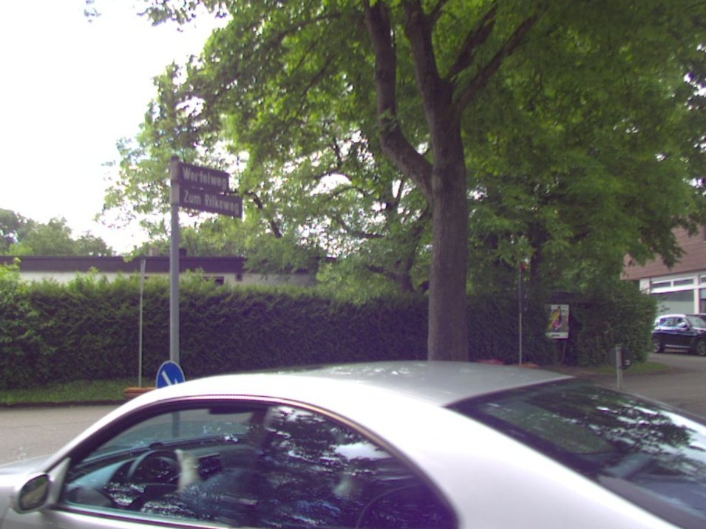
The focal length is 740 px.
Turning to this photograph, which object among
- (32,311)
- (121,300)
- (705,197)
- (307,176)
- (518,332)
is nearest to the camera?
(32,311)

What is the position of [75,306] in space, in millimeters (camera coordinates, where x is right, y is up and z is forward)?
(-6401, -926, 16345)

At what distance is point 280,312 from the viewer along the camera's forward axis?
1869 cm

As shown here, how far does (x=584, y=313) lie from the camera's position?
24.1m

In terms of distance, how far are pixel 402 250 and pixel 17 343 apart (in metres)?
12.1

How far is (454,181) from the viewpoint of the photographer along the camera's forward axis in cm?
966

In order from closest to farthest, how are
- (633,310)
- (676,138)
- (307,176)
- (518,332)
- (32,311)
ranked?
1. (676,138)
2. (32,311)
3. (307,176)
4. (518,332)
5. (633,310)

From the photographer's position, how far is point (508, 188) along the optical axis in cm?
1971

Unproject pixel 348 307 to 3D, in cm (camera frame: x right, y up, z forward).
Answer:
(-16, -113, 1969)

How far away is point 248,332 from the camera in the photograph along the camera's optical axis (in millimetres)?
18211

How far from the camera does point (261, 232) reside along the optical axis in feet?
110

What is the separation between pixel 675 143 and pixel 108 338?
11.9 metres

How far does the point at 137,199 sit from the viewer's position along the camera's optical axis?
74.6 feet

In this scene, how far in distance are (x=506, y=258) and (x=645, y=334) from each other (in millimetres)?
8385

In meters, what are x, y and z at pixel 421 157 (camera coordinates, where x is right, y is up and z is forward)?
(0.90, 1.43, 10.50)

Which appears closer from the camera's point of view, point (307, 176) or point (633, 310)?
point (307, 176)

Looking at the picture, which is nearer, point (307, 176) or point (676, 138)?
point (676, 138)

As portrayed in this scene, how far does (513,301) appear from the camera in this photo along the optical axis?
73.4ft

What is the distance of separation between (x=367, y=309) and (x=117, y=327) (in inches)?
265

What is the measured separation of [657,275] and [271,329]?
2988 centimetres

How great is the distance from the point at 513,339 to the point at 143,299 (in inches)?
437

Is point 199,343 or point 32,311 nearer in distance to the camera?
point 32,311

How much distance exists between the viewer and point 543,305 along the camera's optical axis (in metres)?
22.7
